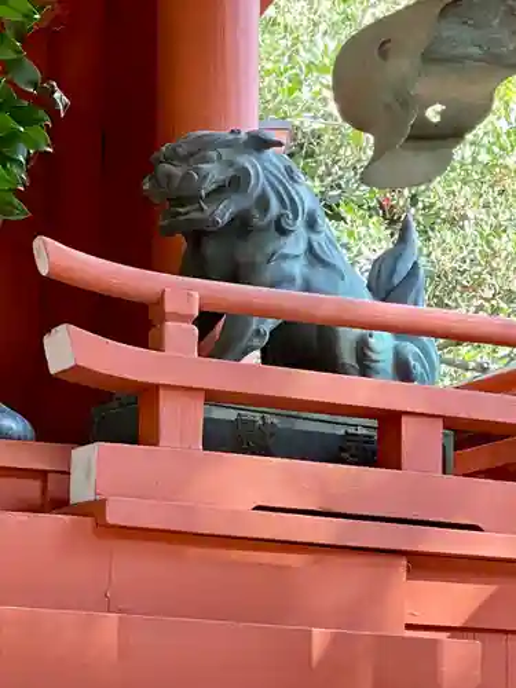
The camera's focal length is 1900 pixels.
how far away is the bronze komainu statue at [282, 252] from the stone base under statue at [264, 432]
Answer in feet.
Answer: 1.5 feet
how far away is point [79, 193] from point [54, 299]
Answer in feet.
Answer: 1.1 feet
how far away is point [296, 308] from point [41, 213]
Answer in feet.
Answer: 5.5 feet
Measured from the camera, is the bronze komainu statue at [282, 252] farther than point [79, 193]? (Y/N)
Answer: N
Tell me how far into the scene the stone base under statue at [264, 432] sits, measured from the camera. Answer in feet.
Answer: 14.6 feet
